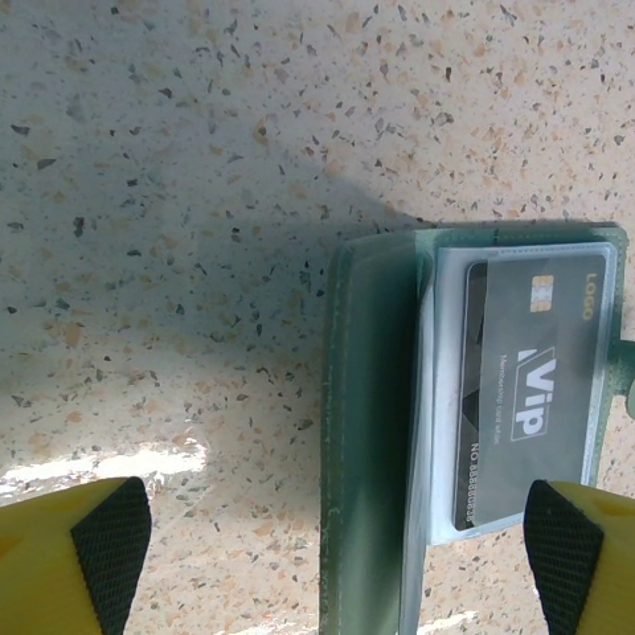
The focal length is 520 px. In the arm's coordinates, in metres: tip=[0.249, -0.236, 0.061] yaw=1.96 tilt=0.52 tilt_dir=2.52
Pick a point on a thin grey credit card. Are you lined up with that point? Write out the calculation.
Thin grey credit card: pixel (533, 307)
Where the gripper would land: (254, 409)
Error right in the image ≈ 0.084 m
Error up in the image ≈ 0.023 m
Image right, in the arm's axes = (cos(yaw), sin(yaw)) = (cos(1.96), sin(1.96)) = (-0.379, 0.925)
Image up, in the arm's axes = (-sin(yaw), cos(yaw)) = (-0.925, -0.379)
Move = error right × image right + error up × image up = 0.084 × (-0.379, 0.925) + 0.023 × (-0.925, -0.379) = (-0.053, 0.069) m
Goal = tip + move = (0.249, -0.236) + (-0.053, 0.069) = (0.196, -0.167) m
Length of the move = √((-0.053)² + 0.069²) = 0.087 m
Lined up (within 0.02 m)? 0.087 ≥ 0.02, so no
